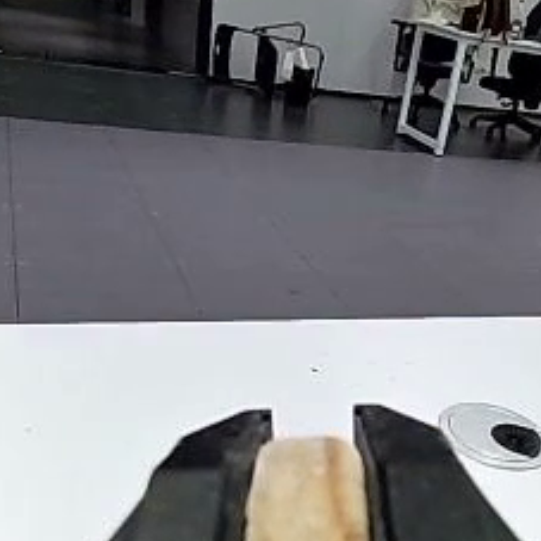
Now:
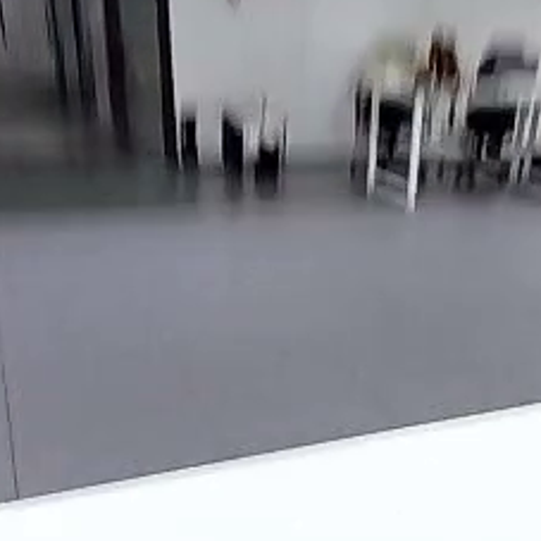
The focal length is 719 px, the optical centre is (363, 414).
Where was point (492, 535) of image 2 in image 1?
[491, 396]
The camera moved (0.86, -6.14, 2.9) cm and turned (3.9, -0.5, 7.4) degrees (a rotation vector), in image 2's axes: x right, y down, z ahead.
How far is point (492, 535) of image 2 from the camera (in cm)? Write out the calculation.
Same point in image 1: (491, 396)
Lens distortion: small
Without the rotation = (491, 396) rotated by (-3.9, 0.5, -7.4) degrees = (497, 428)
Shift in y = 428 - 535 = -107 px
Pixels from centre = 428 - 414 = 14 px
Depth = (focal length * move down - pixels from centre * move ahead) / shift = (719 * (-6.14) - 14 * 2.9) / (-107) = (-4414.66 - 40.6) / (-107) = -4455.26 / (-107) = 41.6 cm
